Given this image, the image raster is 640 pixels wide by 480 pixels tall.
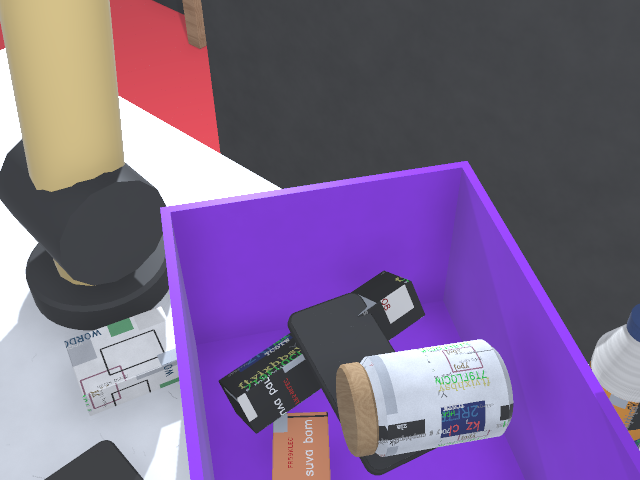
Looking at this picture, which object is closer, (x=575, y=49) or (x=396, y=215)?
(x=396, y=215)

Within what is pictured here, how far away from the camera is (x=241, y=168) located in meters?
0.928

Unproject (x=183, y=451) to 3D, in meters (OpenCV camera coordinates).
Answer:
(-0.115, 0.178, 0.650)

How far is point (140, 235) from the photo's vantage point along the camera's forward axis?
0.715m

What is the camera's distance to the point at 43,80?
1.973 feet

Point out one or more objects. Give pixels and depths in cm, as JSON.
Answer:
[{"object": "jar", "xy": [423, 398], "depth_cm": 52.2}]

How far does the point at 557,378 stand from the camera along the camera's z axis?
532 mm

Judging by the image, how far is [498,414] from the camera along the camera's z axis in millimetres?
533

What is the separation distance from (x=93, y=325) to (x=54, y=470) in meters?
0.147

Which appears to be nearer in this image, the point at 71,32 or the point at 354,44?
the point at 71,32

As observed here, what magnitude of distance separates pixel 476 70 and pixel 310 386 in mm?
617

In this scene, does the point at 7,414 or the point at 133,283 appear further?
the point at 133,283

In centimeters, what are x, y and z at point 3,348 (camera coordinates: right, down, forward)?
(-30.1, 10.3, 73.3)

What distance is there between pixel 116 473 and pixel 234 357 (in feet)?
0.487

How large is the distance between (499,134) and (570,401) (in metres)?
0.652

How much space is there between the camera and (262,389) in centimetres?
60.5

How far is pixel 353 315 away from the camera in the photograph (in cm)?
63.5

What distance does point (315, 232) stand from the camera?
0.664 meters
